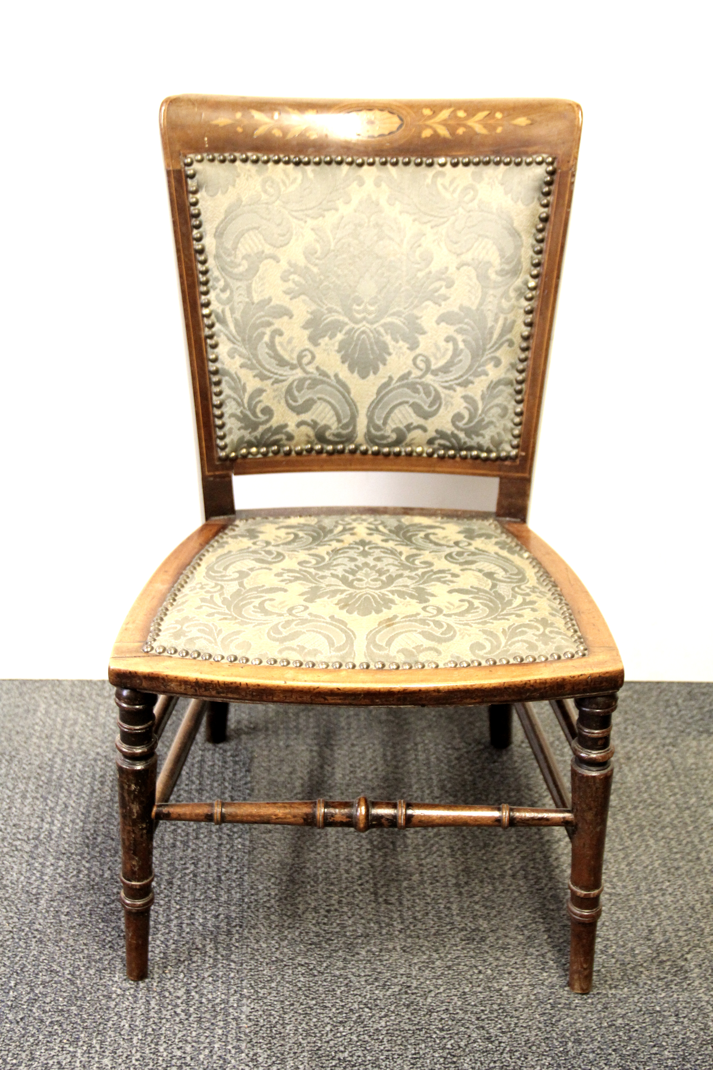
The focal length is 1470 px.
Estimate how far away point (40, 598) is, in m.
1.705
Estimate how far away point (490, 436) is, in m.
1.405
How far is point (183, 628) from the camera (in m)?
1.221
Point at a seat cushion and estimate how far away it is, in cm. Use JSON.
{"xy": [365, 594], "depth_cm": 126.8}
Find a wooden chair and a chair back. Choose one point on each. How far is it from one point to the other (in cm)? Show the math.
Wooden chair: at (353, 379), depth ≈ 139.0 cm
Chair back: at (370, 283), depth ≈ 136.3 cm
Difference in the image plane ≈ 8.8 cm
Depth difference = 139.0 - 136.3 = 2.7 cm
Total distance = √(difference in the image plane² + depth difference²) = √(8.8² + 2.7²) = 9.2 cm
